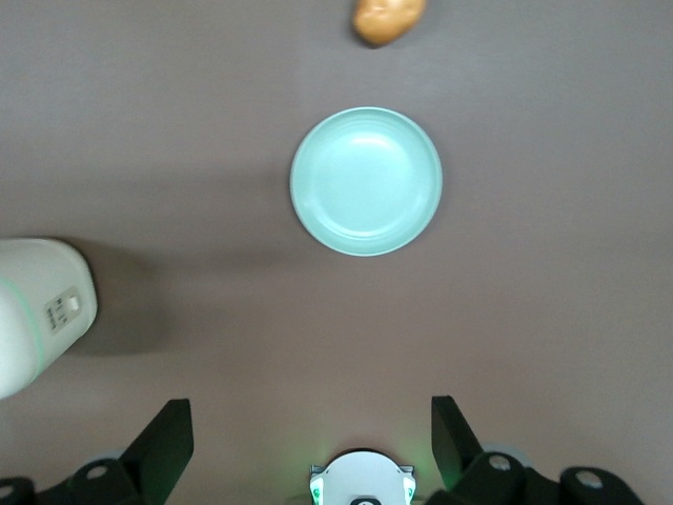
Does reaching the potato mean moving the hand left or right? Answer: right
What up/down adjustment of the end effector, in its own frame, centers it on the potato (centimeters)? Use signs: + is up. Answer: 27.6
